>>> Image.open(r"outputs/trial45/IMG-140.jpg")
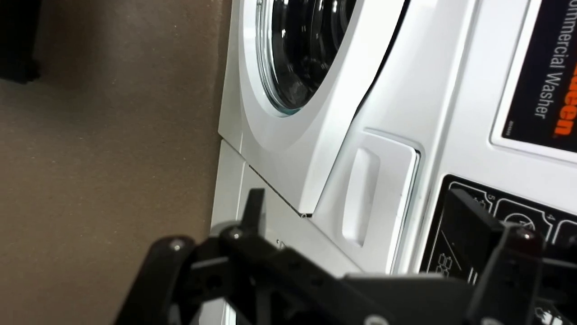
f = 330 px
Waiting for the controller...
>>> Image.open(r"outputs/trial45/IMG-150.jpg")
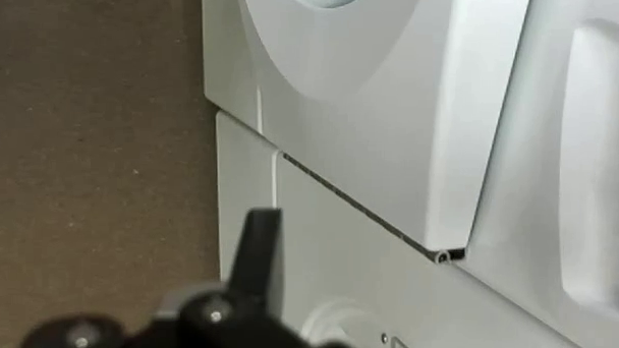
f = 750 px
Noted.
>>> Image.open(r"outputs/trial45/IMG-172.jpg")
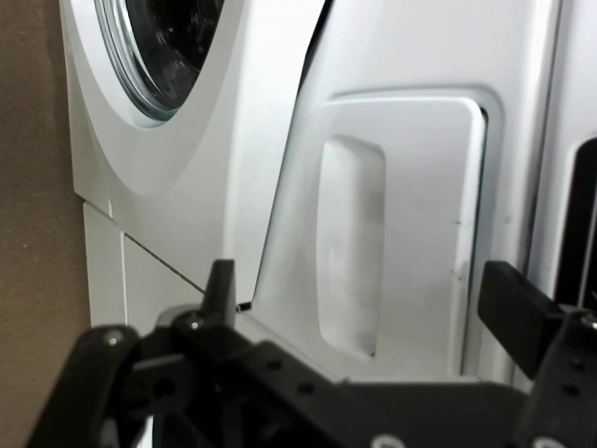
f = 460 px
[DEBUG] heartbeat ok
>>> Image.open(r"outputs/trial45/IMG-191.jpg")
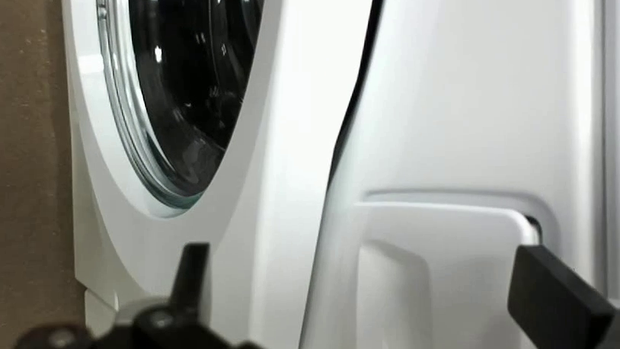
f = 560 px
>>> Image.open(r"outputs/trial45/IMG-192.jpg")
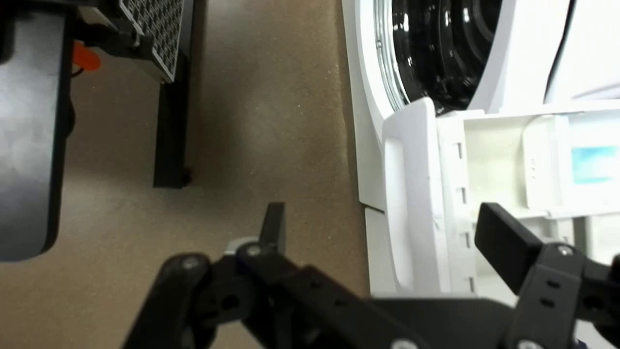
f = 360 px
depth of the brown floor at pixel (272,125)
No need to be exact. About 96 centimeters
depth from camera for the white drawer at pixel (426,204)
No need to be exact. About 20 centimeters
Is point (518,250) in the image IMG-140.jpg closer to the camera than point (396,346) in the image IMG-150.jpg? Yes
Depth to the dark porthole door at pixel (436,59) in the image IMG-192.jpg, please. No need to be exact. About 59 centimeters
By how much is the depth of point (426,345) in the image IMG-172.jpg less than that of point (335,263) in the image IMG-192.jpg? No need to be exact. 79 centimeters
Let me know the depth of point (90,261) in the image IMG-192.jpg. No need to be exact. About 92 centimeters
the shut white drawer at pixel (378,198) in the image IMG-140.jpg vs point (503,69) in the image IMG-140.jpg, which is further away The shut white drawer at pixel (378,198) in the image IMG-140.jpg
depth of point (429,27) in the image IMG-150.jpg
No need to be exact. About 30 centimeters
